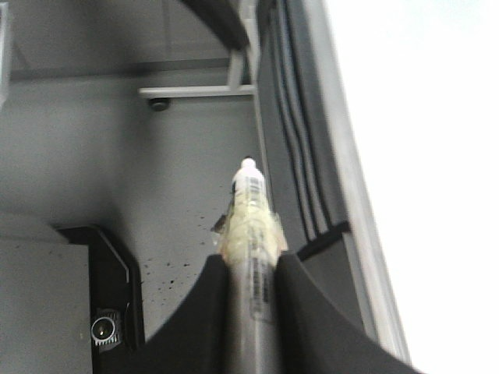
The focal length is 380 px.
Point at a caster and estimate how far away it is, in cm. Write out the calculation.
Pixel: (160, 104)
Edge pixels: (148, 104), (169, 104)
Apparent size = 169 - 148 = 21 px
Real size ~ 6.6 cm
Depth = focal length * real size / apparent size = 380 * 6.6 / 21 = 119.4 cm
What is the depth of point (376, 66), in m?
0.307
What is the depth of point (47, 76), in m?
1.200
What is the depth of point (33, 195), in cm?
107.8
